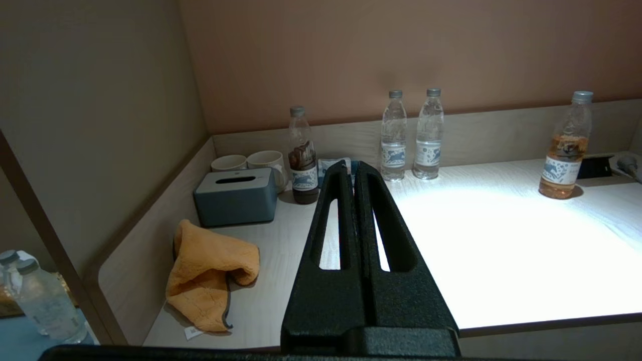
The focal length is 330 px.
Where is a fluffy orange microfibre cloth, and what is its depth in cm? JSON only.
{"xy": [214, 257], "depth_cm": 52.5}
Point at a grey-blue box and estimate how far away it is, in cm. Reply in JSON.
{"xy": [234, 194], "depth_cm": 69.1}
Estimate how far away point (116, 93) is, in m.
0.474
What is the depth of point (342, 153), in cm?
89.0
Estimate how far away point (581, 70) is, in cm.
83.7
